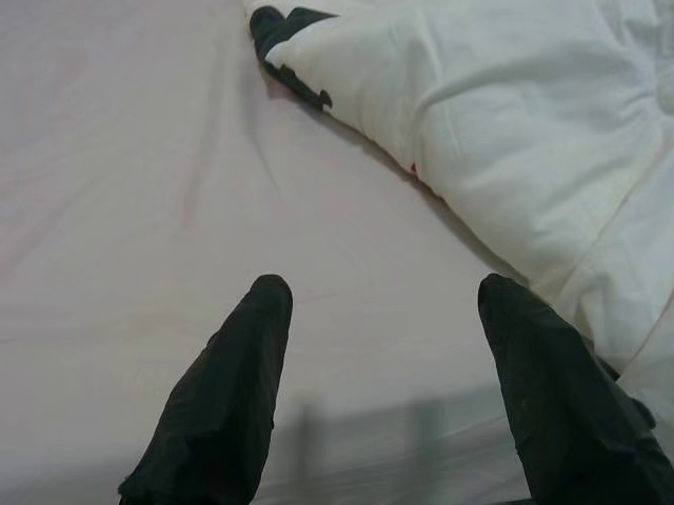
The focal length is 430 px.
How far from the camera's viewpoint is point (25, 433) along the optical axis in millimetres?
235

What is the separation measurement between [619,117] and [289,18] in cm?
32.0

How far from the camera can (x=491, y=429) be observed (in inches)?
9.89

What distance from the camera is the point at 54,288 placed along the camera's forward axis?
0.973 feet

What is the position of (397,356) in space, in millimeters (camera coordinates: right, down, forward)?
(33, 61, 250)

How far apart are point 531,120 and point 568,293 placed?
113 mm

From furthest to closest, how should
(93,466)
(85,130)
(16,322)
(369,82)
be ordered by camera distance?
(85,130), (369,82), (16,322), (93,466)

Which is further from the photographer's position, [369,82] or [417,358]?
[369,82]

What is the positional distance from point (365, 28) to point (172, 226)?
22.5 cm

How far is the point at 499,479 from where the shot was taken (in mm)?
256

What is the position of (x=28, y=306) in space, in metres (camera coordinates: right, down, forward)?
(-0.212, 0.038, 0.288)

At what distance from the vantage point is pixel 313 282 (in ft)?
0.928

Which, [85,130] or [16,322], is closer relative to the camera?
[16,322]

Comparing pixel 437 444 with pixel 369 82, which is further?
pixel 369 82

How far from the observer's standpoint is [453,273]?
0.917 ft

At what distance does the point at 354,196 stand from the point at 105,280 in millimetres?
189

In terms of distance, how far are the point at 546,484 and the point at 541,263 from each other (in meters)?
0.211

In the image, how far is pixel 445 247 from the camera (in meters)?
0.293

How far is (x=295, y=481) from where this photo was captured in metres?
0.247

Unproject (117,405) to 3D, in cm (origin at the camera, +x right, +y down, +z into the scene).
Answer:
(-12.7, 8.8, 24.1)

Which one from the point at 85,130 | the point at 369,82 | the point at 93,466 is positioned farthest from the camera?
the point at 85,130

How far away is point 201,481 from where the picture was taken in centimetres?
6.0

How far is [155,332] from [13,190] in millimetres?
223
